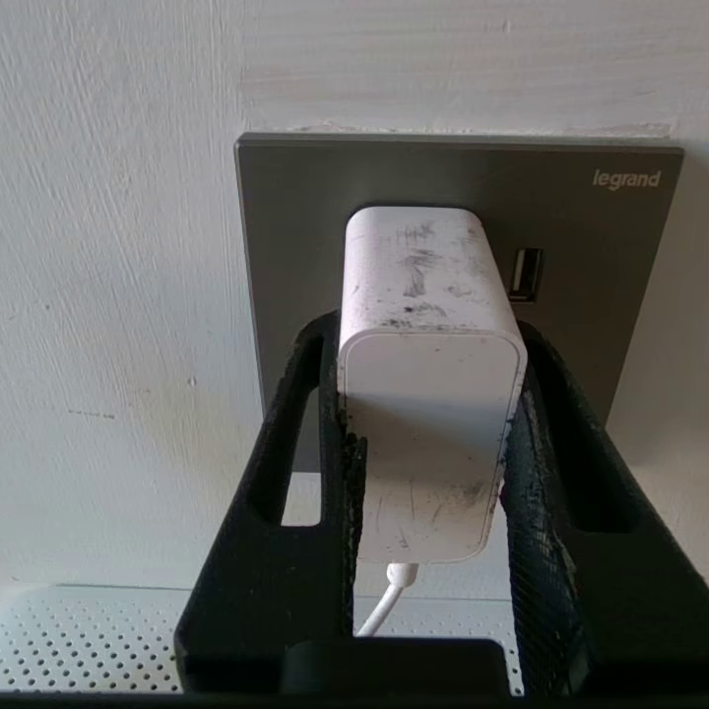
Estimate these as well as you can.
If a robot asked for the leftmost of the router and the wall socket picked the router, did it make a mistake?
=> No
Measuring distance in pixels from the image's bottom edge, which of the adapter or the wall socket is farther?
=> The wall socket
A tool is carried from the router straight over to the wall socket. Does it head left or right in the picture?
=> Right
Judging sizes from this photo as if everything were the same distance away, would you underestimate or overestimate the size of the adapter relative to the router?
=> Overestimate
